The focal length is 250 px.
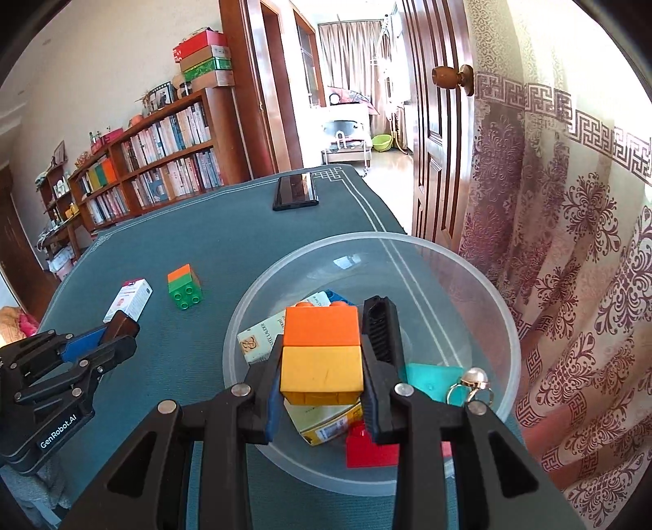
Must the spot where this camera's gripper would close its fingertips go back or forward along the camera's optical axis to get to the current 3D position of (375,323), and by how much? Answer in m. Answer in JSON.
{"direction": "forward", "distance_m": 0.058}

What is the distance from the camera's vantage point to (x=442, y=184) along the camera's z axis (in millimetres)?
659

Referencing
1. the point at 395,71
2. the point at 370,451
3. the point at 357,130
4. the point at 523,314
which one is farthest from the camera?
the point at 395,71

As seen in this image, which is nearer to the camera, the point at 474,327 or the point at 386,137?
the point at 474,327

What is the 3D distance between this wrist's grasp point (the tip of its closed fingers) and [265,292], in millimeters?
103

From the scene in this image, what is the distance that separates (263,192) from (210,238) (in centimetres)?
17.0

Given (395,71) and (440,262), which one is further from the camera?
(395,71)

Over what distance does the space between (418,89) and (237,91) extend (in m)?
0.843

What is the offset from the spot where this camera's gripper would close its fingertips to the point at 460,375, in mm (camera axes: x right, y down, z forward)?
(98, 32, 21)

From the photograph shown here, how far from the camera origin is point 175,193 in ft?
3.902

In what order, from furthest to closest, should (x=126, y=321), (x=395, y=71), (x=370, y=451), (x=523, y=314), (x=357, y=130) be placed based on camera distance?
(x=395, y=71) → (x=357, y=130) → (x=523, y=314) → (x=126, y=321) → (x=370, y=451)

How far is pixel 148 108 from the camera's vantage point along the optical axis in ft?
2.965

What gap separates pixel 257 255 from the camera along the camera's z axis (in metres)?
0.320

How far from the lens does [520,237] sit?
0.326m

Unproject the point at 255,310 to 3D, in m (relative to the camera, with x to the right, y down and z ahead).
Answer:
(-0.055, 0.026, 0.205)

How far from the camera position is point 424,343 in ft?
0.642

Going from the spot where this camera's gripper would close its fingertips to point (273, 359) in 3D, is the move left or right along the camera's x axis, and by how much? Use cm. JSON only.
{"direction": "left", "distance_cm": 2.0}

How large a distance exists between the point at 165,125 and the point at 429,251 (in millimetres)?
1388

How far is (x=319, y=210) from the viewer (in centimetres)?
38.7

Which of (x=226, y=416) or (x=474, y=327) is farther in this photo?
(x=474, y=327)

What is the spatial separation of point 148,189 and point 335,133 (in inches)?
83.98

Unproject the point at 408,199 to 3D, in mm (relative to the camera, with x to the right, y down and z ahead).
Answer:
(818, -744, 2175)

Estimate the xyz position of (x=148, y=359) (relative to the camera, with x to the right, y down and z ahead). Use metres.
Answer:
(-0.186, 0.086, 0.213)

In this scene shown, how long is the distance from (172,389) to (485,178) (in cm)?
51.0

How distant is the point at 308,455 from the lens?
0.135 meters

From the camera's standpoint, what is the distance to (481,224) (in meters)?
0.375

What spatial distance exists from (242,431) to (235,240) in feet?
1.076
